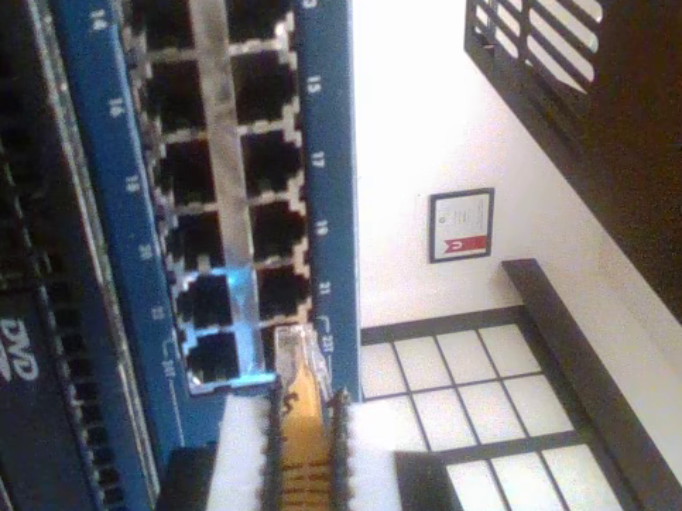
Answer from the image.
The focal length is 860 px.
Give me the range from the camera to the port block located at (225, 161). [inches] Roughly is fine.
Approx. 6 inches
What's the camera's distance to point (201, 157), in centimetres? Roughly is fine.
Approx. 15 centimetres
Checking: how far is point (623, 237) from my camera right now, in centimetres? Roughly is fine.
Approx. 40 centimetres
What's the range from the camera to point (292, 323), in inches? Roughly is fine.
Approx. 7 inches
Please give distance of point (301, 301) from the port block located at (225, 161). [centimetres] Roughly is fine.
Approx. 4 centimetres
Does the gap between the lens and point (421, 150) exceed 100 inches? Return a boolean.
True
